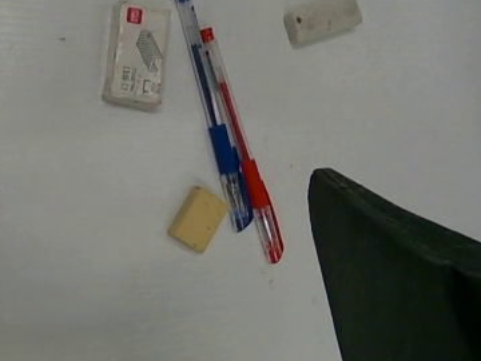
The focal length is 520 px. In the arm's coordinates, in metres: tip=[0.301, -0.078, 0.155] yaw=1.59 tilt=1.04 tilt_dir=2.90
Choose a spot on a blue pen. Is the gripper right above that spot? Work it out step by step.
Blue pen: at (223, 151)
Where the gripper would land: (51, 172)
Offset right in the picture ~ 0.099 m
Offset up in the picture ~ 0.013 m
Picture right, in the arm's axes = (cos(yaw), sin(yaw)) = (cos(1.59), sin(1.59)) = (-0.019, 1.000)
Picture up, in the arm's axes = (-sin(yaw), cos(yaw)) = (-1.000, -0.019)
Move = offset right * picture right + offset up * picture up = 0.099 * (-0.019, 1.000) + 0.013 * (-1.000, -0.019) = (-0.015, 0.099) m
Target = tip + move = (0.301, -0.078) + (-0.015, 0.099) = (0.286, 0.021) m
Length of the move = sqrt((-0.015)**2 + 0.099**2) = 0.100 m
Lined up (within 0.02 m)? 0.100 >= 0.02, so no
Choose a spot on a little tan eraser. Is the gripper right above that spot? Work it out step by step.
Little tan eraser: at (201, 215)
Where the gripper would land: (51, 172)
Offset right in the picture ~ 0.083 m
Offset up in the picture ~ -0.024 m
Picture right, in the arm's axes = (cos(yaw), sin(yaw)) = (cos(1.59), sin(1.59)) = (-0.019, 1.000)
Picture up, in the arm's axes = (-sin(yaw), cos(yaw)) = (-1.000, -0.019)
Move = offset right * picture right + offset up * picture up = 0.083 * (-0.019, 1.000) + (-0.024) * (-1.000, -0.019) = (0.022, 0.083) m
Target = tip + move = (0.301, -0.078) + (0.022, 0.083) = (0.323, 0.005) m
Length of the move = sqrt(0.022**2 + 0.083**2) = 0.086 m
Lined up (within 0.02 m)? 0.086 >= 0.02, so no
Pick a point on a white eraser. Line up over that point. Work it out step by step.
White eraser: at (138, 27)
Where the gripper would land: (51, 172)
Offset right in the picture ~ 0.041 m
Offset up in the picture ~ 0.079 m
Picture right, in the arm's axes = (cos(yaw), sin(yaw)) = (cos(1.59), sin(1.59)) = (-0.019, 1.000)
Picture up, in the arm's axes = (-sin(yaw), cos(yaw)) = (-1.000, -0.019)
Move = offset right * picture right + offset up * picture up = 0.041 * (-0.019, 1.000) + 0.079 * (-1.000, -0.019) = (-0.080, 0.039) m
Target = tip + move = (0.301, -0.078) + (-0.080, 0.039) = (0.221, -0.039) m
Length of the move = sqrt((-0.080)**2 + 0.039**2) = 0.089 m
Lined up to begin with (within 0.02 m)? 0.089 >= 0.02, so no
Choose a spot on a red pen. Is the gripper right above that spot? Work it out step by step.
Red pen: at (259, 201)
Where the gripper would land: (51, 172)
Offset right in the picture ~ 0.125 m
Offset up in the picture ~ -0.016 m
Picture right, in the arm's axes = (cos(yaw), sin(yaw)) = (cos(1.59), sin(1.59)) = (-0.019, 1.000)
Picture up, in the arm's axes = (-sin(yaw), cos(yaw)) = (-1.000, -0.019)
Move = offset right * picture right + offset up * picture up = 0.125 * (-0.019, 1.000) + (-0.016) * (-1.000, -0.019) = (0.014, 0.125) m
Target = tip + move = (0.301, -0.078) + (0.014, 0.125) = (0.315, 0.047) m
Length of the move = sqrt(0.014**2 + 0.125**2) = 0.126 m
Lined up (within 0.02 m)? 0.126 >= 0.02, so no
